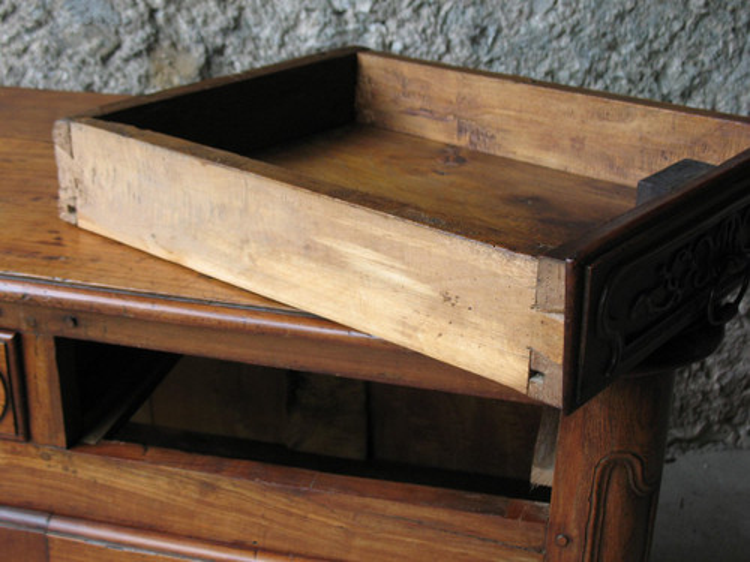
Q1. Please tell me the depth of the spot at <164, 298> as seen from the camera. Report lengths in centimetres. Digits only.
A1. 112.6

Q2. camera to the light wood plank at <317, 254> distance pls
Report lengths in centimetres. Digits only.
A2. 108.2

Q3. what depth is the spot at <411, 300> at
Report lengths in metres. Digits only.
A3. 1.049

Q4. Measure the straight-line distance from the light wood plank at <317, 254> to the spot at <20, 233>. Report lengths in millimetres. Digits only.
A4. 274

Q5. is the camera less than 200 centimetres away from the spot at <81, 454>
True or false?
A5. True.

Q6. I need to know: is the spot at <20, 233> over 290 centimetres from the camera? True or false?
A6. False.

